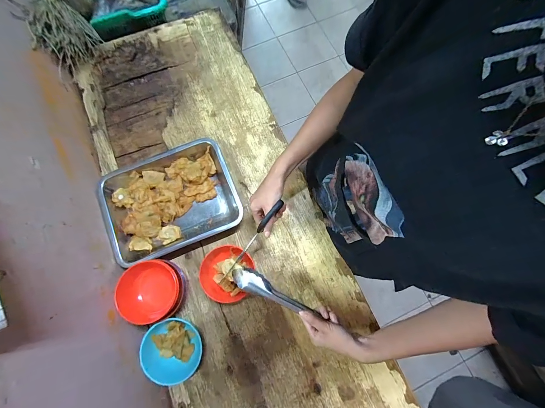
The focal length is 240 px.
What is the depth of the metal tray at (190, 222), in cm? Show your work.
Edge pixels: (105, 227), (232, 180)
Actual span parallel to the image plane ≈ 30.8 cm
Span in pixels = √((232 - 105)² + (227 - 180)²) = 135 px
Distance from the camera = focal length · actual span / span in pixels = 240 · 30.8 / 135 = 54.8 cm
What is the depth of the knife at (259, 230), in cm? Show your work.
Edge pixels: (283, 201), (218, 283)
Actual span parallel to the image plane ≈ 19.1 cm
Span in pixels = √((283 - 218)² + (283 - 201)²) = 105 px
Distance from the camera = focal length · actual span / span in pixels = 240 · 19.1 / 105 = 43.7 cm
